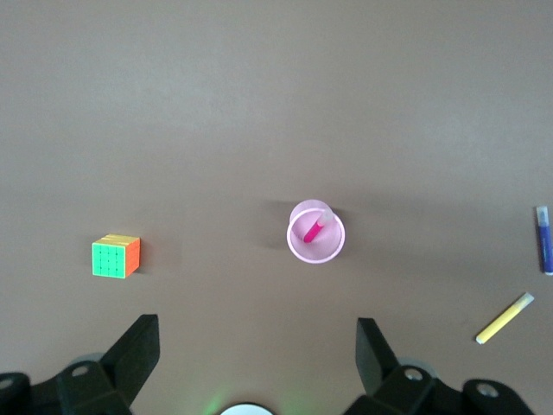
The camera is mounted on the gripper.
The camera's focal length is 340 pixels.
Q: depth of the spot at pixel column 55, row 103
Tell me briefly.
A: I'd estimate 0.594 m.
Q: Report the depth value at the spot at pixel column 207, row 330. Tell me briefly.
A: I'd estimate 0.673 m.
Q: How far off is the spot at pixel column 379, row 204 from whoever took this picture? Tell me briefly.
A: 0.609 m, roughly.
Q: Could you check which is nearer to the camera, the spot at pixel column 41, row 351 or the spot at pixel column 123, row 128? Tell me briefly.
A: The spot at pixel column 123, row 128.
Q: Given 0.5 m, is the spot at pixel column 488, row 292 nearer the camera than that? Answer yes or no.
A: no
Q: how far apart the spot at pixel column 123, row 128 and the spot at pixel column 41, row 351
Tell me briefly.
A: Close to 0.504 m.
